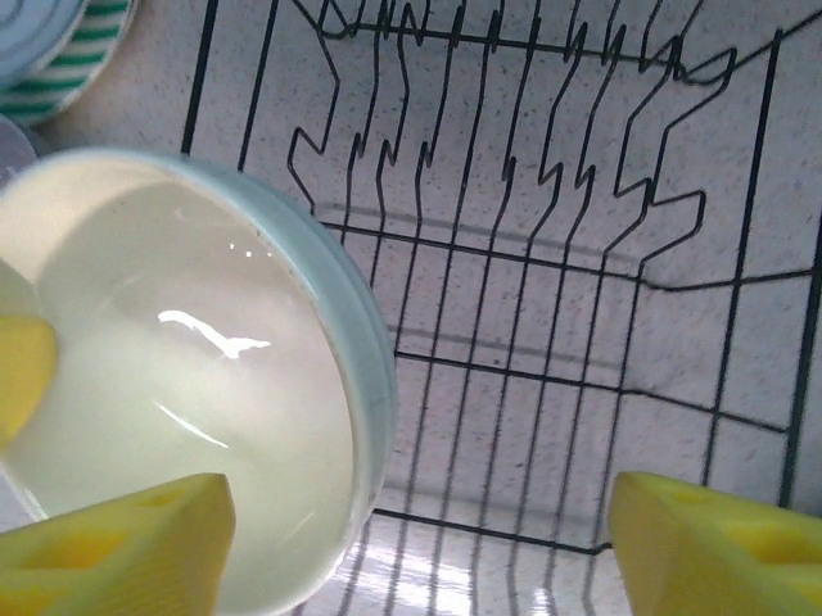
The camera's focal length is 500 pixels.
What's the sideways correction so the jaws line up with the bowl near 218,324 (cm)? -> That's 5.9 cm left.
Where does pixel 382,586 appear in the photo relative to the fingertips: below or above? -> Pixel 382,586 appears below the fingertips in the photo.
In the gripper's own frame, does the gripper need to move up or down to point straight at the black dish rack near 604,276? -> Move down.
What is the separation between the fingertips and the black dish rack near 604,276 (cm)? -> It's 30.5 cm.
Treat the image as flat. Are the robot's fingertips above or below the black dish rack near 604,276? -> In the image, the robot's fingertips are below the black dish rack near 604,276.
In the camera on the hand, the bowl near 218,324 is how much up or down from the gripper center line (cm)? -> You need 0.4 cm up.
